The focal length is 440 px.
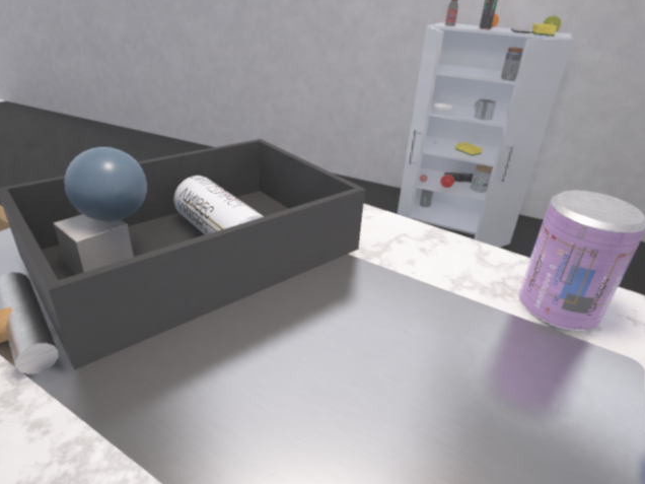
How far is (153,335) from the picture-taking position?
36.7 cm

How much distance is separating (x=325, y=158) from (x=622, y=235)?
2.659 metres

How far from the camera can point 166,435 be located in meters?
0.289

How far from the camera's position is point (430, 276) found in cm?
46.6

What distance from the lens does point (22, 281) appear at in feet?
1.254

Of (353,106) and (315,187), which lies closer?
(315,187)

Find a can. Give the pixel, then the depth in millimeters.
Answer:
[580,259], 364 millimeters

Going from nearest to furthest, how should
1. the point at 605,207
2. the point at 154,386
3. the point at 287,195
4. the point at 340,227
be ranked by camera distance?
the point at 154,386
the point at 605,207
the point at 340,227
the point at 287,195

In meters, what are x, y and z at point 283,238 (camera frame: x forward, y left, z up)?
(0.419, 0.037, 0.003)

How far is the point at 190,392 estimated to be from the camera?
0.320 m

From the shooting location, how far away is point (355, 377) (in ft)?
1.116

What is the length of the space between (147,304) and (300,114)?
266.8cm

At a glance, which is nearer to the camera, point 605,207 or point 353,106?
point 605,207

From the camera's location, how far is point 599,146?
2242 millimetres

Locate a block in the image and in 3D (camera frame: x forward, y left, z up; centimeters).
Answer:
(92, 243), at (40.5, 21.1, -0.1)

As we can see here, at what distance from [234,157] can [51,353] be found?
12.73 inches

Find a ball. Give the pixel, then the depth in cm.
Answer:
[105,184], 38.5 cm

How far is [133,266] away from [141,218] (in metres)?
0.214

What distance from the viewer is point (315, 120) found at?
2.842 meters

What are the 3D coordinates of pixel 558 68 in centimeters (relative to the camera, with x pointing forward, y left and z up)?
(179.9, -96.3, 70.8)
